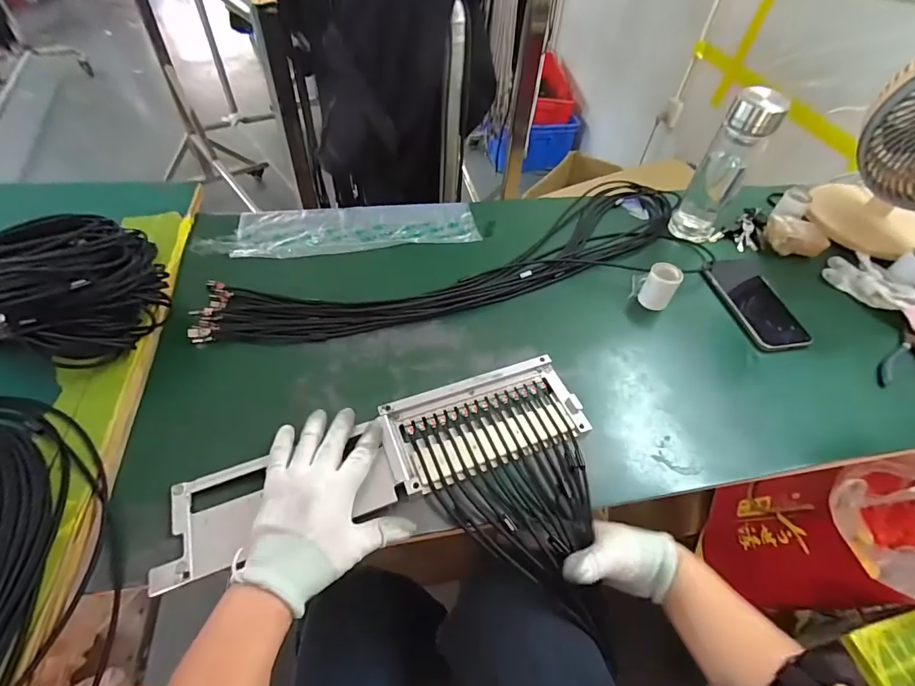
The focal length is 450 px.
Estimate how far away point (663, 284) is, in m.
0.575
